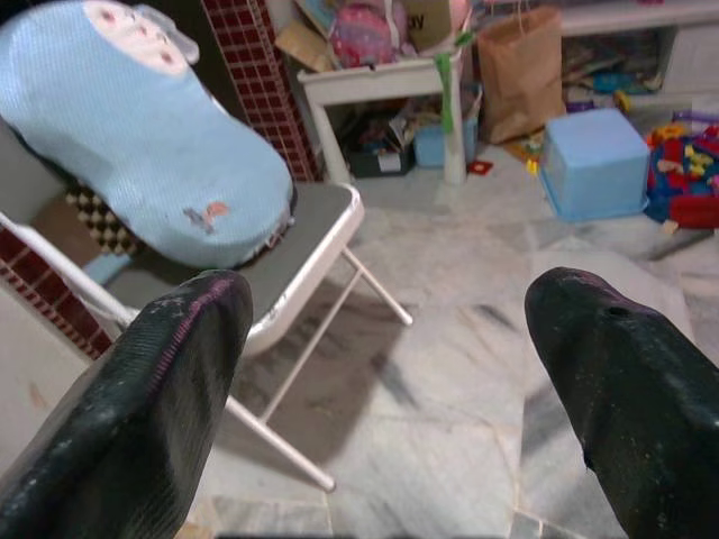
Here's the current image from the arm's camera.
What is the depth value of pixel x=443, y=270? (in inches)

About 47.8 inches.

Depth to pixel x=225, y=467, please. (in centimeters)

It's roughly 93.2 centimeters from the lens.

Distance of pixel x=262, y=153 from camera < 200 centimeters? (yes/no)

yes

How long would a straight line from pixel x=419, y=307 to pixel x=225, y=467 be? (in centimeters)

My estimate is 56.3 centimeters.

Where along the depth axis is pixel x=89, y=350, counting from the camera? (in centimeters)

About 85.3 centimeters.

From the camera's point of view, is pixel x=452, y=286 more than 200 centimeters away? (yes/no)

no

